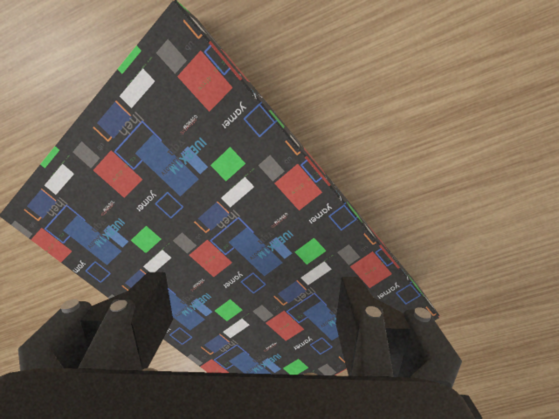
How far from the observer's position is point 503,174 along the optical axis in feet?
0.506

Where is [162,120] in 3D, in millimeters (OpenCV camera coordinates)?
(-51, -39, 120)

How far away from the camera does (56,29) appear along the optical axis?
133 mm

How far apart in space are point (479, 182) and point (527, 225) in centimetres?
4.5

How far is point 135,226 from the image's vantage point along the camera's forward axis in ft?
0.460

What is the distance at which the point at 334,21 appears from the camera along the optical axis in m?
0.129

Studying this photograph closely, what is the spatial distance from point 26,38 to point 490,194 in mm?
258

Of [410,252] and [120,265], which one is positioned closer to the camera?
[120,265]

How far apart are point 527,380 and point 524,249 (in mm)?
123

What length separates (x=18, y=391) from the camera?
0.049 meters

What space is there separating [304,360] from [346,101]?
0.155m

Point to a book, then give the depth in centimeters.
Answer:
[207,210], 13.6 centimeters

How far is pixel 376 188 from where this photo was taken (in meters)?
0.159

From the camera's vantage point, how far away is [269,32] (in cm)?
13.1

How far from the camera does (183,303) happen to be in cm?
15.8

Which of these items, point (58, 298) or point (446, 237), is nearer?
point (446, 237)

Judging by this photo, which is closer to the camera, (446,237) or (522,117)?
(522,117)

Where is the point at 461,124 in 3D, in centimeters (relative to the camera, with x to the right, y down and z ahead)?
(9.6, -4.5, 14.5)
